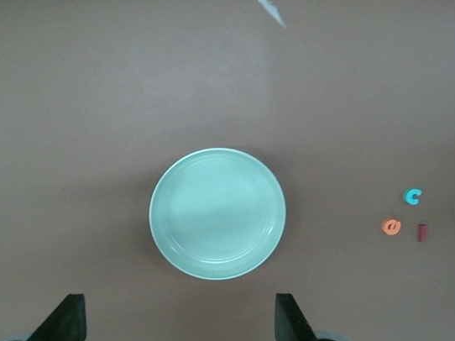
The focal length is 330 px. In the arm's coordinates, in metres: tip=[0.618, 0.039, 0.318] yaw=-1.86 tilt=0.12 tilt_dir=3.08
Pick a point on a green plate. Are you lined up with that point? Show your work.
Green plate: pixel (218, 212)
Going straight down, the gripper lands at: (188, 177)
Offset right in the image ≈ 0.044 m
Offset up in the image ≈ -0.056 m
Image right, in the arm's axes = (cos(yaw), sin(yaw)) = (cos(-1.86), sin(-1.86)) = (-0.285, -0.958)
Image up, in the arm's axes = (-sin(yaw), cos(yaw)) = (0.958, -0.285)
Move = offset right × image right + offset up × image up = 0.044 × (-0.285, -0.958) + (-0.056) × (0.958, -0.285) = (-0.066, -0.026) m
New position = tip + move = (0.618, 0.039) + (-0.066, -0.026) = (0.552, 0.013) m
Distance to move = √((-0.066)² + (-0.026)²) = 0.071 m
Lined up (within 0.02 m)? 0.071 ≥ 0.02, so no
